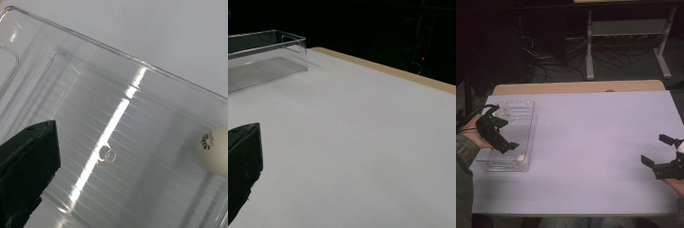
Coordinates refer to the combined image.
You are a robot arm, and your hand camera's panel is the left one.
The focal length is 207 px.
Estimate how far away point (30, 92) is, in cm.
25.3
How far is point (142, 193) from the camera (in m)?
0.207
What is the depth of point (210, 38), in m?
0.224
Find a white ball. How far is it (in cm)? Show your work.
Position in the image: (222, 150)
Endpoints: (223, 128), (223, 175)
Apparent size = 175 - 128 = 47 px
Physical size: about 3.7 cm
Depth = focal length * physical size / apparent size = 207 * 3.7 / 47 = 16.3 cm
